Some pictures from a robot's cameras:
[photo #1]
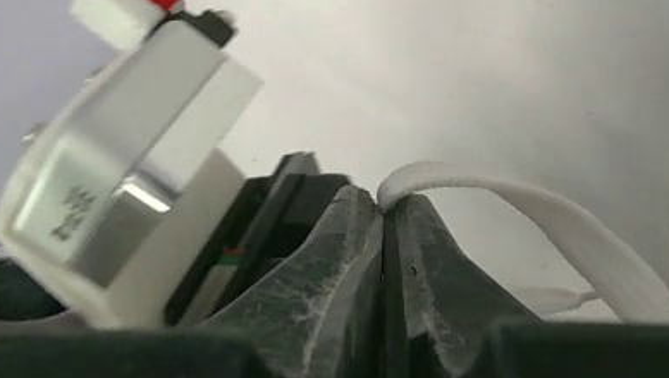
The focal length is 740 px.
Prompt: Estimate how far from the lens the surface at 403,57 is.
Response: 33.8 cm

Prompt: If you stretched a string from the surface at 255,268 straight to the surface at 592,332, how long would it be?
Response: 15.4 cm

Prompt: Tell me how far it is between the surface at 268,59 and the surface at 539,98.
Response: 26.7 cm

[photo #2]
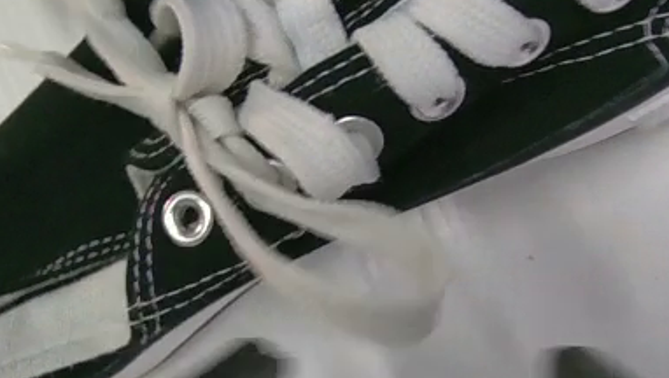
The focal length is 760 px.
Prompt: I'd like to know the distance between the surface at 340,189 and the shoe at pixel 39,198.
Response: 7.8 cm

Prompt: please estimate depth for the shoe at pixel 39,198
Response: 17.3 cm

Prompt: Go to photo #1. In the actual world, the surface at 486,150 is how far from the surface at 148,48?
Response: 18.1 cm

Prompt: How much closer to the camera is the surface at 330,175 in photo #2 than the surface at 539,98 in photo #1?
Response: 13.4 cm

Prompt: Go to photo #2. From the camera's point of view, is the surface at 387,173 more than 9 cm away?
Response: Yes

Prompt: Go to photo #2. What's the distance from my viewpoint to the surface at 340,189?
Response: 12.9 cm

